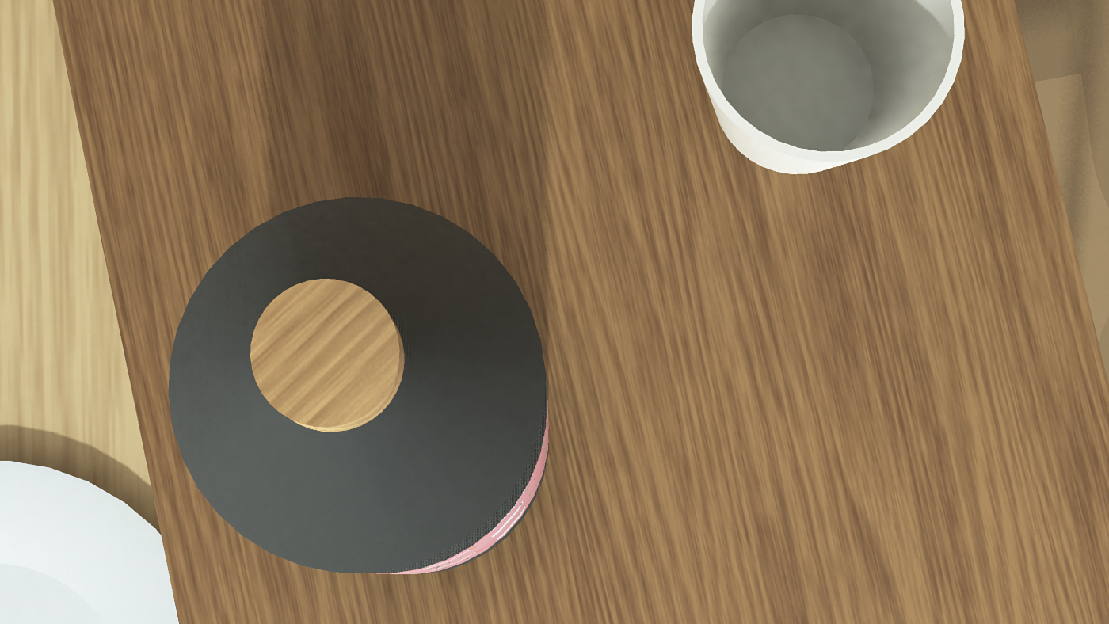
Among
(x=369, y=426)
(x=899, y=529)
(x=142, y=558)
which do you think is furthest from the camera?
(x=142, y=558)

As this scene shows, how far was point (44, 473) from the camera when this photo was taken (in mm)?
1027

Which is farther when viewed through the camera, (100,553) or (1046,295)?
(100,553)

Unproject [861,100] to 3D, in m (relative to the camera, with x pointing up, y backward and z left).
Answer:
(0.070, -0.806, -0.102)

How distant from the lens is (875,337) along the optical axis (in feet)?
2.628

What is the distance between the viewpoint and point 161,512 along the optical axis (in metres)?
0.795

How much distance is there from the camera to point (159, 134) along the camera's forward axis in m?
0.809

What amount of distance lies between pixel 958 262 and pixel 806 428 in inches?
2.95

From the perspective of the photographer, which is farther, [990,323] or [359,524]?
[990,323]

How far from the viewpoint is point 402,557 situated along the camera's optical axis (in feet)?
1.831

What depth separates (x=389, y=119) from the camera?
0.809m

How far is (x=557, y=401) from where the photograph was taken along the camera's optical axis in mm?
799

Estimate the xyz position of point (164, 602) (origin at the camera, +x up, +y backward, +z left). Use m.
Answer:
(-0.122, -1.024, 0.164)

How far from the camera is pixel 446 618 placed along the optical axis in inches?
31.15

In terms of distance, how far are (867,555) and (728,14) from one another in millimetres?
181

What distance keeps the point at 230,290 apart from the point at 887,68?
1.015ft

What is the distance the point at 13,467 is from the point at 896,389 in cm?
41.2
